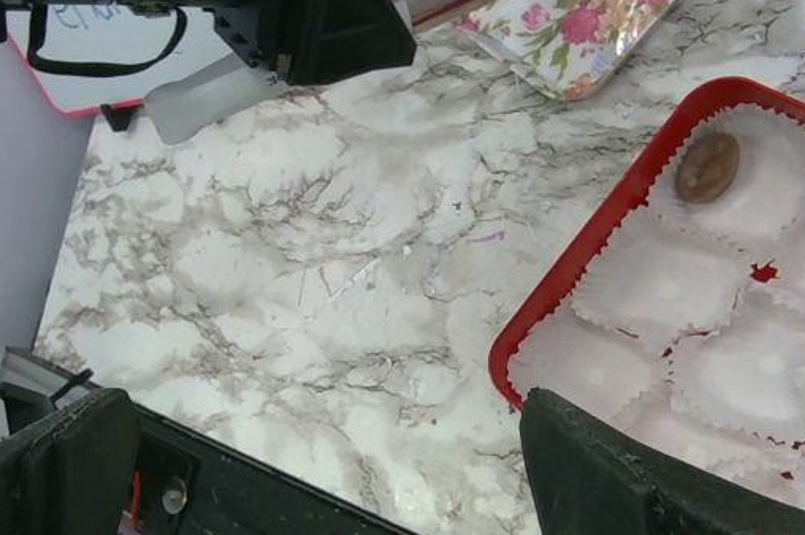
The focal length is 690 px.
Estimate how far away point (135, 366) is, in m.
0.65
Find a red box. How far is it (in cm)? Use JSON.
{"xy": [724, 92], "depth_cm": 31.5}
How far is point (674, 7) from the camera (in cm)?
38.5
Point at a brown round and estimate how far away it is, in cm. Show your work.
Pixel: (707, 171)
Edge pixels: (691, 202), (725, 134)
Size in the image = sqrt((725 - 691)**2 + (202 - 134)**2) = 76 px
Real size ~ 3.6 cm
Depth = focal length * real size / size in the image = 690 * 3.6 / 76 = 32.7 cm
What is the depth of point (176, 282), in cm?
63.2
